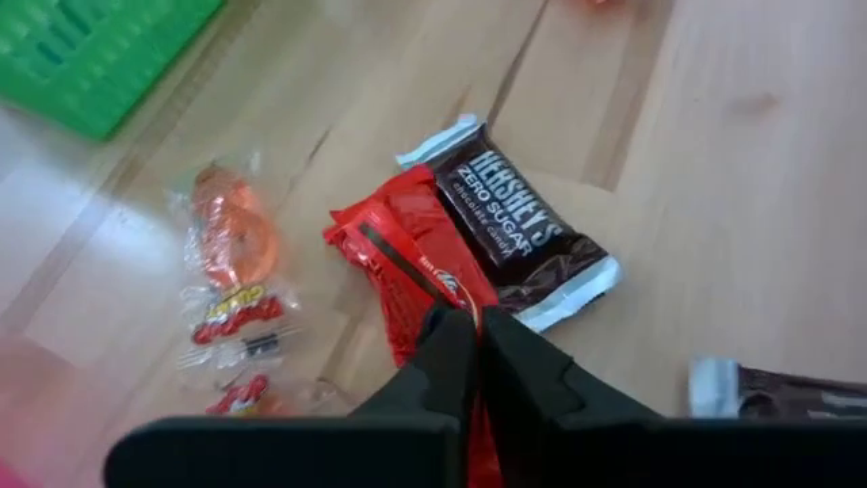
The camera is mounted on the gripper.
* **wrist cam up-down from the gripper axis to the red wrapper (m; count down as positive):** -0.016
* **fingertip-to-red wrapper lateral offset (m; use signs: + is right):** -0.022
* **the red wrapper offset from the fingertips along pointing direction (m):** 0.022
